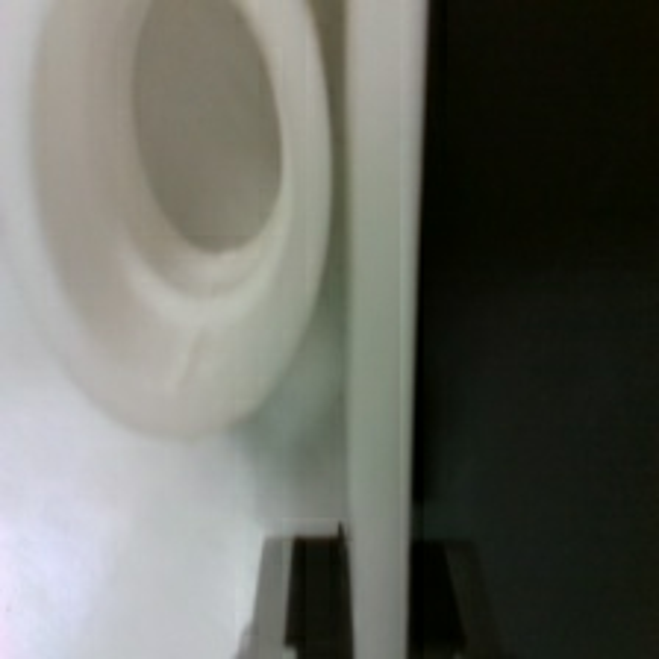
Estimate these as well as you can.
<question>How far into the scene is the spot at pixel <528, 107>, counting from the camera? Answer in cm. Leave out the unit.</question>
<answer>9.1</answer>
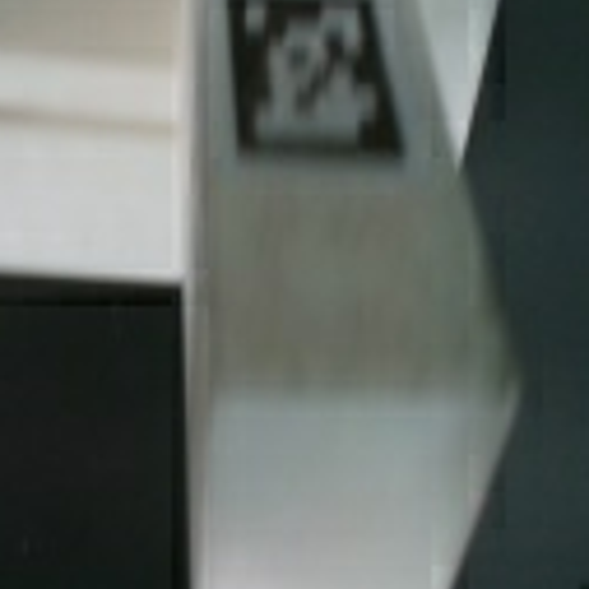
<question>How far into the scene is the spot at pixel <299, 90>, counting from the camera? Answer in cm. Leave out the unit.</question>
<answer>8.8</answer>
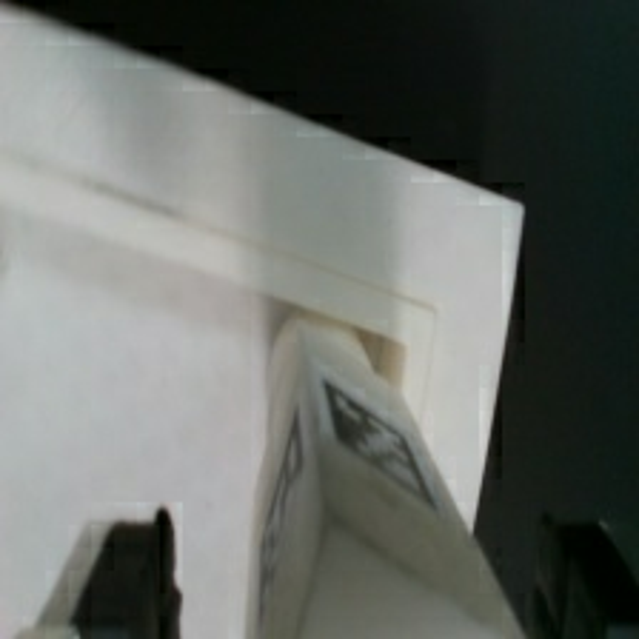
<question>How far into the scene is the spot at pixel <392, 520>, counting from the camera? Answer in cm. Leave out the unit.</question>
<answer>6.6</answer>
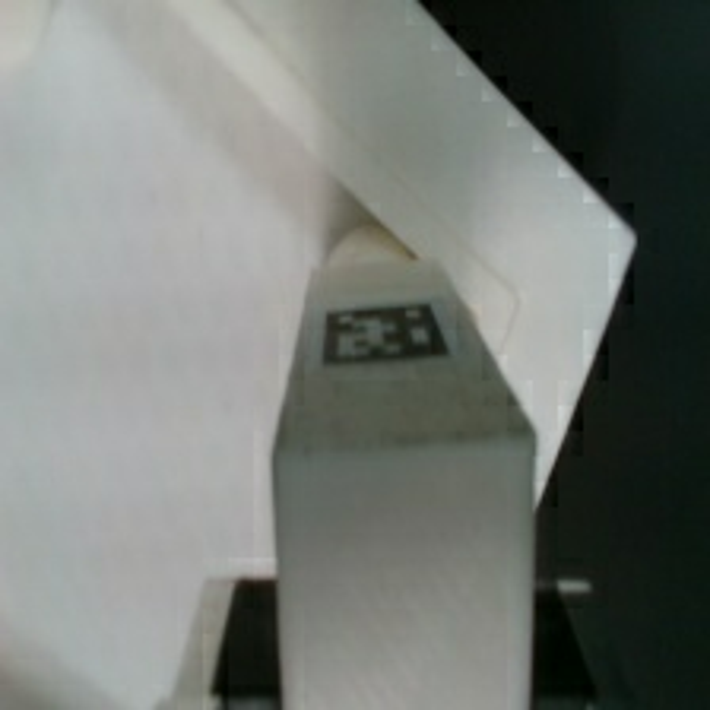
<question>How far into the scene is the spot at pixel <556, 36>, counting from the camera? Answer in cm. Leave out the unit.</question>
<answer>13.7</answer>
